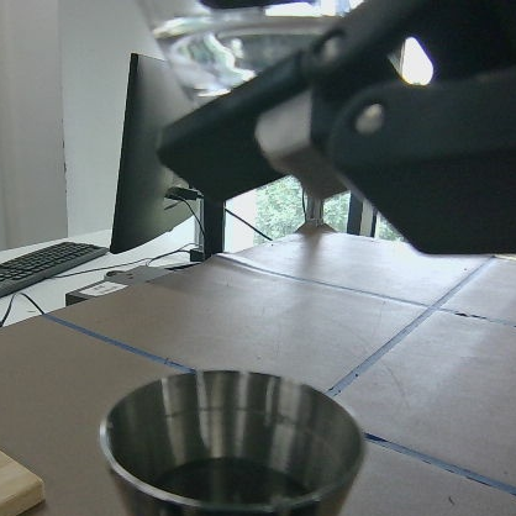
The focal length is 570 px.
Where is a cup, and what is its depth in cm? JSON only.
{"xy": [232, 463], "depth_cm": 15.9}
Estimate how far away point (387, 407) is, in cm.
55.9
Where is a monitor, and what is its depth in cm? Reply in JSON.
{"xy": [145, 215], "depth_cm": 103.4}
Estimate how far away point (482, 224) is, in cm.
8.1
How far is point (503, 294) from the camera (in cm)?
90.5
